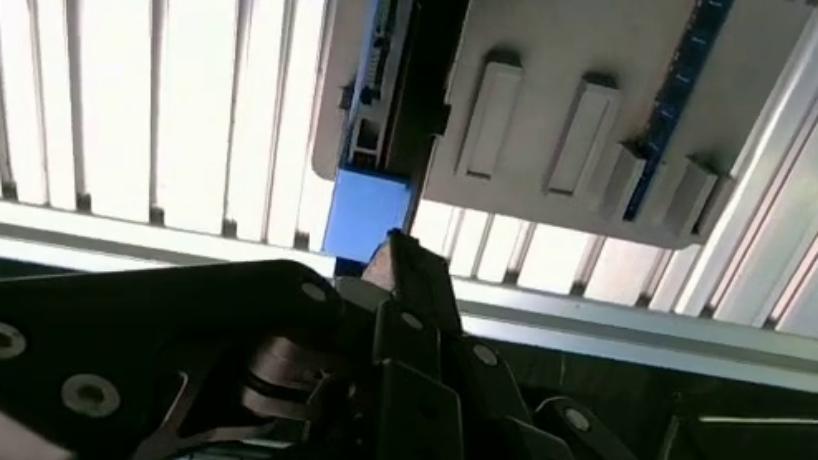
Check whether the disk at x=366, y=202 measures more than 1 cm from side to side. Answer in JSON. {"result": true}
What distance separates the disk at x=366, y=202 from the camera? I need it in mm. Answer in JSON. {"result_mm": 181}
